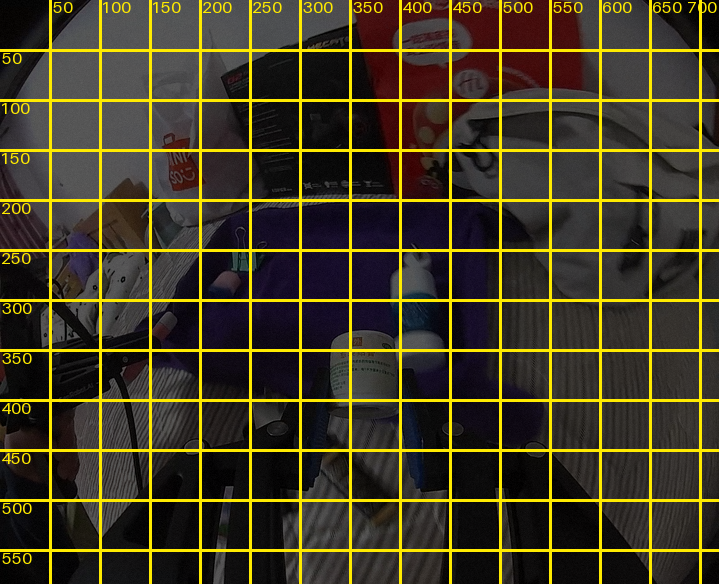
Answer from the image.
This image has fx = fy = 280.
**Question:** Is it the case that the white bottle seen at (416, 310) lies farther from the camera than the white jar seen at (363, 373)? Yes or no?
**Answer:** yes

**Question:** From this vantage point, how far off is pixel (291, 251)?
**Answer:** 31.6 cm

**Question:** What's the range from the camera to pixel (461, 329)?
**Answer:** 21.1 cm

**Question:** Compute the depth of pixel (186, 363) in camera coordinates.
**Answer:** 22.4 cm

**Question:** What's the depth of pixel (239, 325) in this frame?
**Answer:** 26.6 cm

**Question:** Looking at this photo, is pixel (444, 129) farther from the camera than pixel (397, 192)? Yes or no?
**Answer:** no

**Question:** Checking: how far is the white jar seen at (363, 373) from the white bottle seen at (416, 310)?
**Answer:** 9.7 cm

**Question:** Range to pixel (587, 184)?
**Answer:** 12.8 cm

